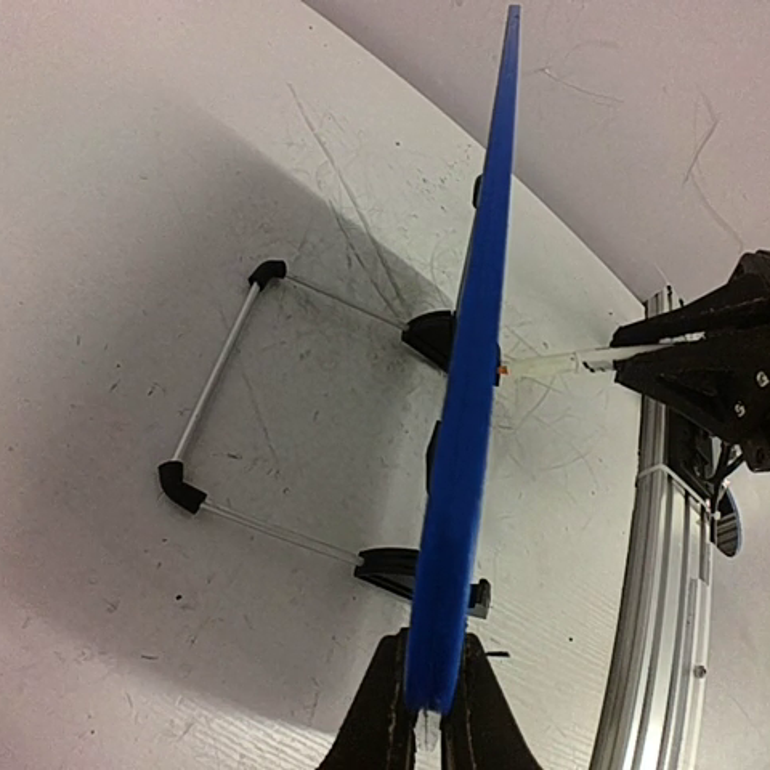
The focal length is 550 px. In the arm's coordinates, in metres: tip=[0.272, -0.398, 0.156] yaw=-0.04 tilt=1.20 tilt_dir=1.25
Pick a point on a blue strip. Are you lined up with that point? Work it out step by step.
Blue strip: pixel (453, 506)
Spot straight below the gripper: (223, 683)
Offset right in the image: about -0.027 m (as if seen from straight overhead; perspective puts the point's pixel right of the landing spot)
Offset up in the image: about 0.009 m
Image right, in the arm's axes = (cos(yaw), sin(yaw)) = (cos(-0.04), sin(-0.04)) = (0.999, -0.040)
Image up, in the arm's axes = (-sin(yaw), cos(yaw)) = (0.040, 0.999)
Move = offset right * image right + offset up * image up = -0.027 * (0.999, -0.040) + 0.009 * (0.040, 0.999) = (-0.027, 0.010) m
Goal = tip + move = (0.272, -0.398) + (-0.027, 0.010) = (0.245, -0.388) m
Length of the move = sqrt((-0.027)^2 + 0.010^2) = 0.029 m
Lined up (within 0.02 m)? 0.029 >= 0.02, so no
